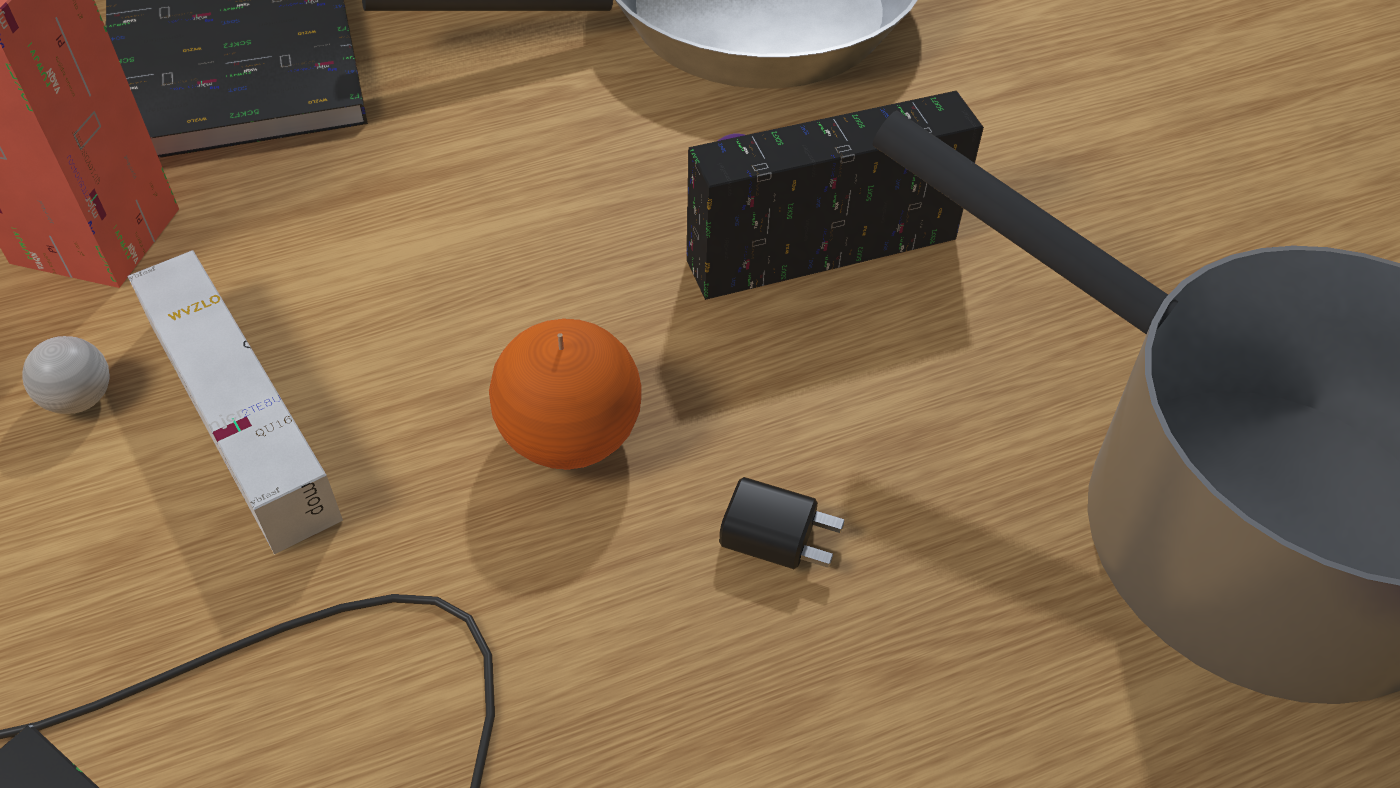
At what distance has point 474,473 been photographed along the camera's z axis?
0.688 meters

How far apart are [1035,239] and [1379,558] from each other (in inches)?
9.79

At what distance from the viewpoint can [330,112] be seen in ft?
2.800

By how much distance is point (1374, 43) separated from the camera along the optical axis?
37.32 inches

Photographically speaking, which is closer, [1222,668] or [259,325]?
[1222,668]

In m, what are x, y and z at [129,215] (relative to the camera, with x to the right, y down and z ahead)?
(-0.342, -0.107, 0.760)

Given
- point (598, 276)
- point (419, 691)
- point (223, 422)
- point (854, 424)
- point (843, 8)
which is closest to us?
point (419, 691)

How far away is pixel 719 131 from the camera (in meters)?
0.869

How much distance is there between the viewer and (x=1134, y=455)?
0.605 m

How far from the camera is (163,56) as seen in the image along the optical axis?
88.0 cm

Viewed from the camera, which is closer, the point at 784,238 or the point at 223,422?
the point at 223,422

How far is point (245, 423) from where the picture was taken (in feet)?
2.139

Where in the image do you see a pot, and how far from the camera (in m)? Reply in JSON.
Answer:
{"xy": [1258, 425], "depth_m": 0.714}

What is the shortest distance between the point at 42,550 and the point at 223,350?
5.34 inches

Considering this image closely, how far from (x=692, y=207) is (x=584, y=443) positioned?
0.573 feet

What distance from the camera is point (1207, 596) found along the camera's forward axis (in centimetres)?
58.8

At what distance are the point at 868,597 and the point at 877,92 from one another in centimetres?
40.8

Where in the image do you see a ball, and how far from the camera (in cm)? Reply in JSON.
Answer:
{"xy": [65, 375], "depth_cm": 67.7}

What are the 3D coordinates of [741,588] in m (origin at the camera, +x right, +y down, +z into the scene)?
(0.021, 0.099, 0.647)
